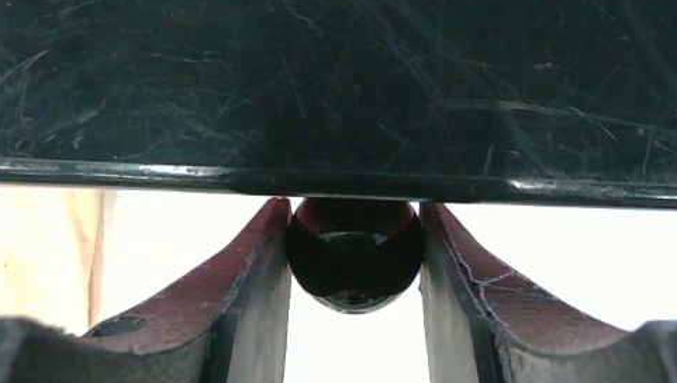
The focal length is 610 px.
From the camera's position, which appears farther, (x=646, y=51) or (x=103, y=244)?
(x=103, y=244)

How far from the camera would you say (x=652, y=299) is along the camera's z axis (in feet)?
0.948

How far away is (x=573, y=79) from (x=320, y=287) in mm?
67

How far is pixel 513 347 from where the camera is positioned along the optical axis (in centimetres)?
6.0

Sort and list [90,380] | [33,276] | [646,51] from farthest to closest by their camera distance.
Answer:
[33,276], [646,51], [90,380]

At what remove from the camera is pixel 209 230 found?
0.293m

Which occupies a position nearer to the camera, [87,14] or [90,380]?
[90,380]

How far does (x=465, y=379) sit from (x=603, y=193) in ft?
0.144

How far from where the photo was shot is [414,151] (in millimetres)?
104

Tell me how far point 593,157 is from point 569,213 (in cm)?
19.5

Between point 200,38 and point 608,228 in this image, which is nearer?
point 200,38

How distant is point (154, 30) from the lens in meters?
0.104

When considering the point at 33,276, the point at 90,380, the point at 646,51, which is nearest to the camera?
the point at 90,380

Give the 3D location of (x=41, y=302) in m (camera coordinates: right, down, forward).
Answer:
(-0.132, 0.049, 0.281)

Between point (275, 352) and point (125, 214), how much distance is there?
20.6cm

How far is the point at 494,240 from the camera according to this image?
0.289m

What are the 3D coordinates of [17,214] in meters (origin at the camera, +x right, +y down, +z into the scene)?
(-0.141, 0.010, 0.274)

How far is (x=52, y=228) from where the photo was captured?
0.898ft

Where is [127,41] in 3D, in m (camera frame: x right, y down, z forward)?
(-0.036, -0.026, 0.105)

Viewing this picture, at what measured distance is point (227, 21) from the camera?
4.06 inches

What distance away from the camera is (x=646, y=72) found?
10.2cm

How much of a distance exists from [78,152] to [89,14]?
0.079 ft

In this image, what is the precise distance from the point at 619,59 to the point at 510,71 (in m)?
0.019
